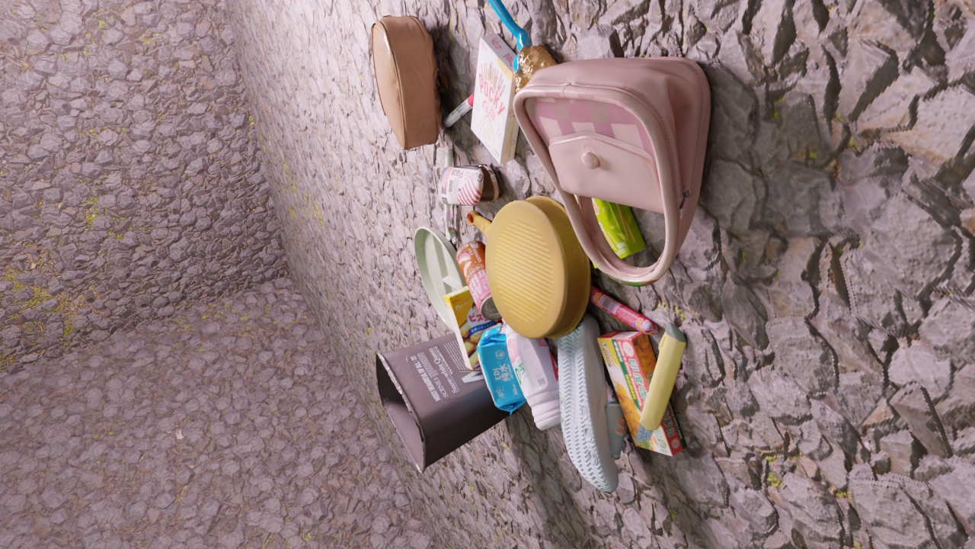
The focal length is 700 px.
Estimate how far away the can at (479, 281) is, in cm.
113.2
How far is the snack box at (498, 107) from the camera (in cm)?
94.3
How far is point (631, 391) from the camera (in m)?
0.867
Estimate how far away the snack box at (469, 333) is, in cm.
122.9
